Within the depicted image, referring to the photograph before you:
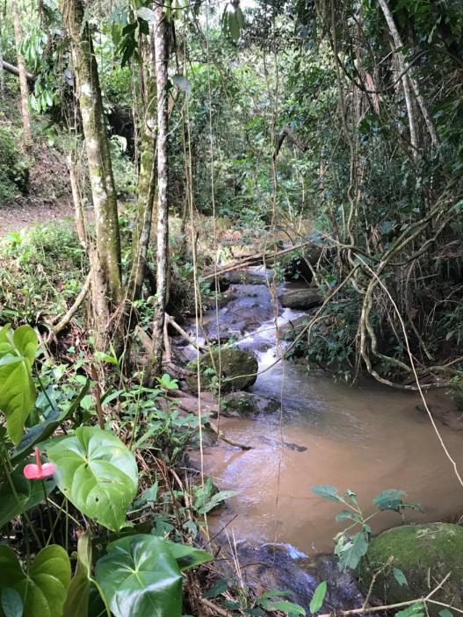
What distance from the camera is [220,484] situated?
3.10m

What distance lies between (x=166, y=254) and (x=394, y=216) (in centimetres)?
239

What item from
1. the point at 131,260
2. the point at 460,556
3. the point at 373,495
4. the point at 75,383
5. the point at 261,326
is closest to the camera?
the point at 460,556

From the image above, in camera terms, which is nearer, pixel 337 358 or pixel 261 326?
pixel 337 358

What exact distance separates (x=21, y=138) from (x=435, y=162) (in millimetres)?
6383

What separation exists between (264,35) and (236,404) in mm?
3826

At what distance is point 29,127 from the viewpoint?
7414mm

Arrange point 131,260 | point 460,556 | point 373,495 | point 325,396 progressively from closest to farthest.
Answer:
point 460,556, point 373,495, point 131,260, point 325,396

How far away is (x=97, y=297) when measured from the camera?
3.36 metres

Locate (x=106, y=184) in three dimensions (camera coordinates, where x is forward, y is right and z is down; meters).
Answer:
(3.38, -0.92, -0.91)

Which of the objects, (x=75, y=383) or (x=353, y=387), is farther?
(x=353, y=387)

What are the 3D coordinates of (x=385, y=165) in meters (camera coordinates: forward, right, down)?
(4.54, 1.49, -1.39)

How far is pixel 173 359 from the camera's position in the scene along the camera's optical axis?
14.6 feet

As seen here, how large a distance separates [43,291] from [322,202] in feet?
9.21

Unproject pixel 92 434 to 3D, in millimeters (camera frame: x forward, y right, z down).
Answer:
(1048, -324, 294)

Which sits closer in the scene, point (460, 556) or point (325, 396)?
point (460, 556)

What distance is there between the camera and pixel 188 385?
4.25 meters

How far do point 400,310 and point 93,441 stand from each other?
4.11 m

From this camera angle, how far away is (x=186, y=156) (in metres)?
2.34

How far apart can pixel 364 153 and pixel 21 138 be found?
18.5 ft

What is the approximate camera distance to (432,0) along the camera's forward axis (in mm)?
3348

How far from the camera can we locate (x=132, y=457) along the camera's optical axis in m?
1.00

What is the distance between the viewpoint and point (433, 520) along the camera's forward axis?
9.35 ft
